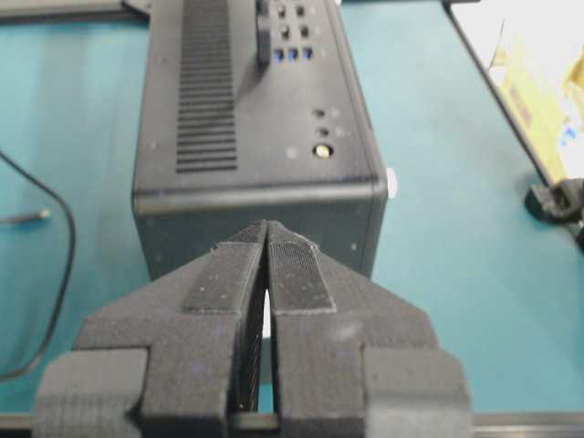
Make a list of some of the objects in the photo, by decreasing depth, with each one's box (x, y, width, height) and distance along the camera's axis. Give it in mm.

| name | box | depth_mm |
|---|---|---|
| black plastic clamp | [525, 179, 59, 69] | 519 |
| black electronic device box | [132, 0, 255, 278] | 303 |

